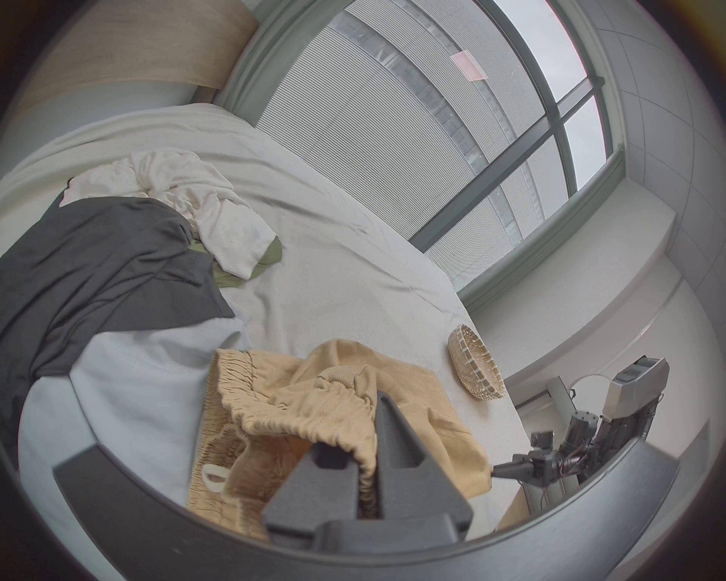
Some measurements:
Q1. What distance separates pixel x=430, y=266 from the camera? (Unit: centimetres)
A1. 132

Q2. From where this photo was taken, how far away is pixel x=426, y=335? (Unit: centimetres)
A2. 55

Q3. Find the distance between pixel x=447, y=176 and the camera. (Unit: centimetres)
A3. 118

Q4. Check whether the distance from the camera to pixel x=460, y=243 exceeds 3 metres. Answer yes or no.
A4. No.

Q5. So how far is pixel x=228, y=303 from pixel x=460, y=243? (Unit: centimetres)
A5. 162

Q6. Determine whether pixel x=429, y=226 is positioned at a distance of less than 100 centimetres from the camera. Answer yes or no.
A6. No.

